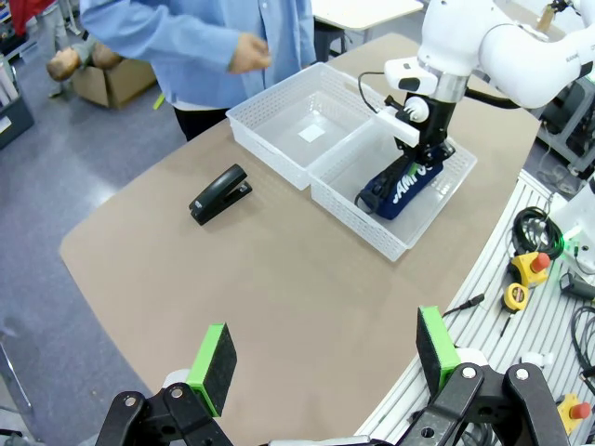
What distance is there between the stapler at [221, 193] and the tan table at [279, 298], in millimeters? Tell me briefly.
The distance of the stapler at [221, 193] from the tan table at [279, 298] is about 202mm.

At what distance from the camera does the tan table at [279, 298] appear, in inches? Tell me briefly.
Relative to the camera, the tan table at [279, 298] sits at a depth of 20.5in.

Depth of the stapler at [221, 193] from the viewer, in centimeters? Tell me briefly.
Measured from the camera, the stapler at [221, 193] is 56.3cm away.

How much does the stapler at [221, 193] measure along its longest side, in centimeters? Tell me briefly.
Physically, the stapler at [221, 193] is about 11.9cm in length.

